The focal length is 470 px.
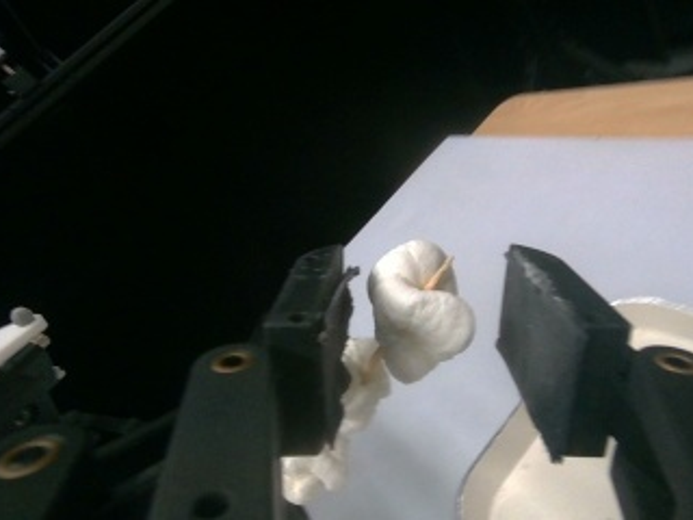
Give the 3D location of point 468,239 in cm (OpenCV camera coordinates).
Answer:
(10.3, -1.7, 38.9)

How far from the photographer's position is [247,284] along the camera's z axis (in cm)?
101.1

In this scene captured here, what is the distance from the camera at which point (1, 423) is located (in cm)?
17.0

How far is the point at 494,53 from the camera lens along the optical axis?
51.51 inches

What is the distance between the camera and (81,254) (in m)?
0.92

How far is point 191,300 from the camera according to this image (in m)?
0.99

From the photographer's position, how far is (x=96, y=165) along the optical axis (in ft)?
2.92

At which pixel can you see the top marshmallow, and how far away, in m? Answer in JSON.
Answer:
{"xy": [416, 310], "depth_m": 0.091}

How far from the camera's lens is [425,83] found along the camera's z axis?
1.10 m

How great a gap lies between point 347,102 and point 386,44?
0.17m

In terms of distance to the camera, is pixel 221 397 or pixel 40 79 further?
pixel 40 79

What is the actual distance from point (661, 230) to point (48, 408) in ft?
1.07

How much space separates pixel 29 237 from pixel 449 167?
0.80 m

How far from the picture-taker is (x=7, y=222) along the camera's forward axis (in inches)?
34.91

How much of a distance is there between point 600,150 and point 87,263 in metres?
0.90

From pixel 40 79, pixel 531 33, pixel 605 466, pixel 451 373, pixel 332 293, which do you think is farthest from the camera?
pixel 531 33

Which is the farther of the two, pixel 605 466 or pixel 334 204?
pixel 334 204

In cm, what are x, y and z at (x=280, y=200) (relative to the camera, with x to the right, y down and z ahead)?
(-13.5, -12.4, 99.3)
